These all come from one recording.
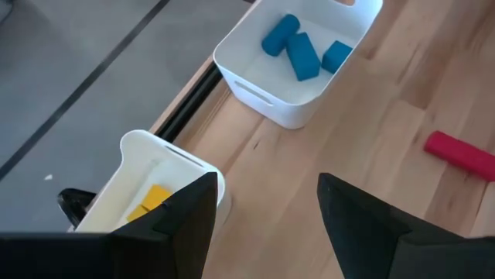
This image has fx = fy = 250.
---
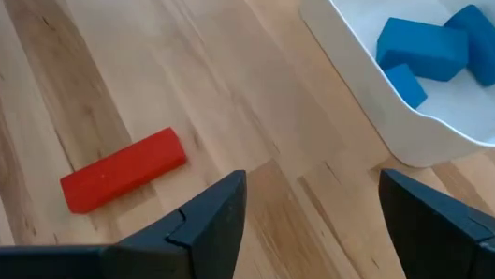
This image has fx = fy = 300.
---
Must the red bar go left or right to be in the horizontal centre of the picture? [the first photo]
left
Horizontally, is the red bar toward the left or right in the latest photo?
left
